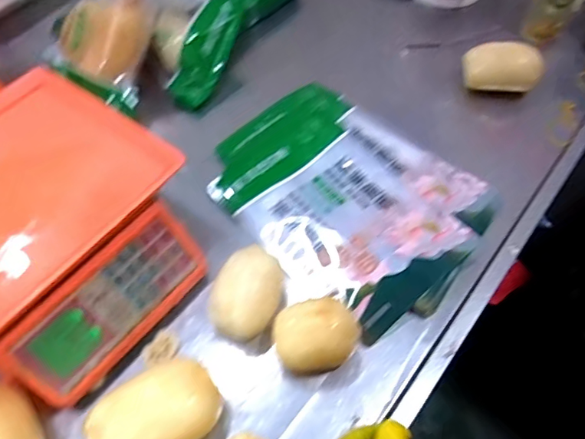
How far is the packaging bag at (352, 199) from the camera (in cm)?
66.8
